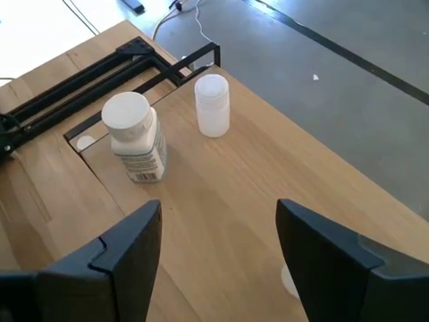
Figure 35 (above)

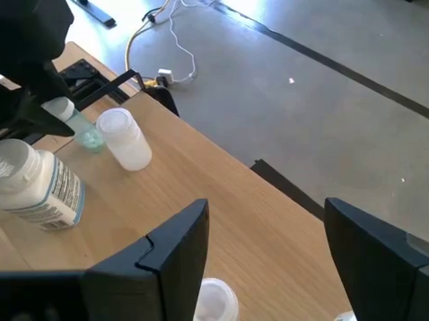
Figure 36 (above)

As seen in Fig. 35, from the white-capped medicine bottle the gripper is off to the right.
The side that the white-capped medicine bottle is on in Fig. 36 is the left.
